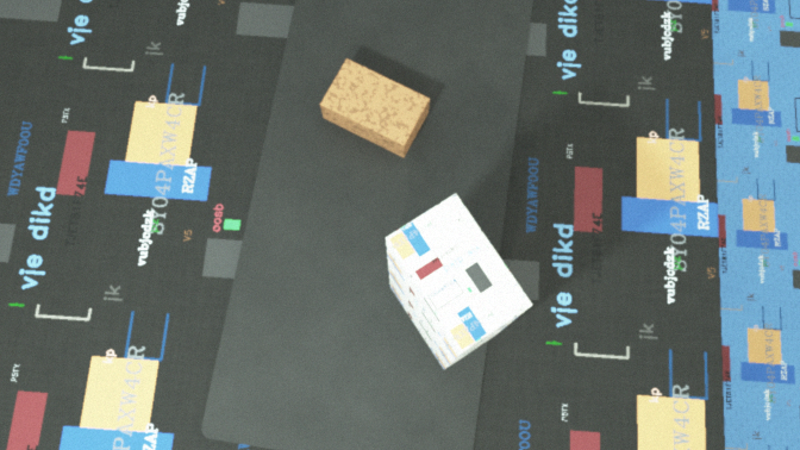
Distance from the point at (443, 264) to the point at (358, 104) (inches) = 9.4
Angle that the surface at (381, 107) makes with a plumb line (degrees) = 90
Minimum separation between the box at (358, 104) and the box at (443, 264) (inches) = 3.6
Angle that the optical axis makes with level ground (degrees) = 77
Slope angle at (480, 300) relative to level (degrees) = 0
